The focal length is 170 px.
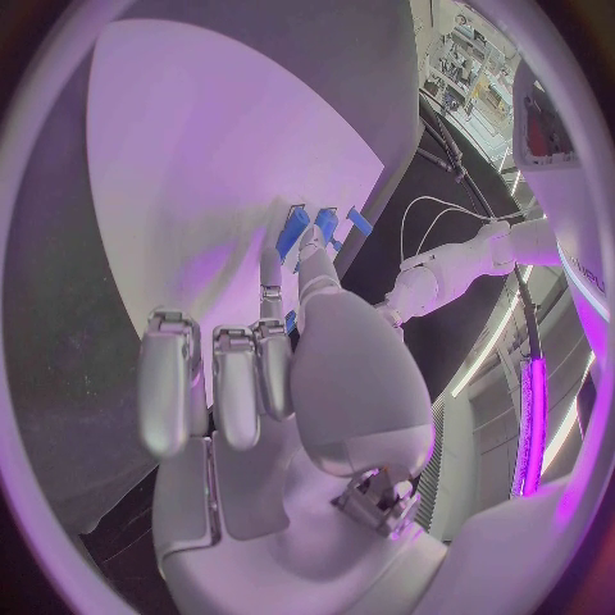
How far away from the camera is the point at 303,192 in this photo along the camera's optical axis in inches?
5.49

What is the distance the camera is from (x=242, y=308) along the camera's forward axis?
0.605ft

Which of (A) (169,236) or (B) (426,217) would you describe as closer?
(A) (169,236)

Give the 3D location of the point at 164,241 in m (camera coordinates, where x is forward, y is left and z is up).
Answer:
(0.068, 0.068, 0.026)

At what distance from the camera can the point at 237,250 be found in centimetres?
12.1

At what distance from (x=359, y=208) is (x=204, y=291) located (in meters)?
0.305

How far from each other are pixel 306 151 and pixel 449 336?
1.133 meters

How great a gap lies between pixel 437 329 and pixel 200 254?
113.3cm

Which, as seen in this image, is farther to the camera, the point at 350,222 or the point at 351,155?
the point at 350,222

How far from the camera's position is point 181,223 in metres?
0.071

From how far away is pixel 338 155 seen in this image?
14.3 centimetres

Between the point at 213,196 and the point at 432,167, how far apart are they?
81.6 cm

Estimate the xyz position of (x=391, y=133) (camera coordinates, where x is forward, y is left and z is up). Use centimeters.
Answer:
(21.0, -15.0, 23.1)

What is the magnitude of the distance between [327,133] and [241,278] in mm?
123

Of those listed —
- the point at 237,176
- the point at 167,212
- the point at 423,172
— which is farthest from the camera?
the point at 423,172

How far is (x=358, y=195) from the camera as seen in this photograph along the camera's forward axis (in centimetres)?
25.7

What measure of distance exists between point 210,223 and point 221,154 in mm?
32

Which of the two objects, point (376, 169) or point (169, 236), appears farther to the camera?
point (376, 169)

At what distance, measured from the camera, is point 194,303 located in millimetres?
114

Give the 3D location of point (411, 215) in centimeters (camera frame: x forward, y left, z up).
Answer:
(59.7, -46.1, 30.4)

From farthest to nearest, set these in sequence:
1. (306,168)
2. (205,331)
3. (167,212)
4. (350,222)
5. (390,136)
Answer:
(350,222)
(390,136)
(205,331)
(306,168)
(167,212)

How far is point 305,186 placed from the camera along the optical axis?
5.38 inches

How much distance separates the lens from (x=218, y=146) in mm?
62
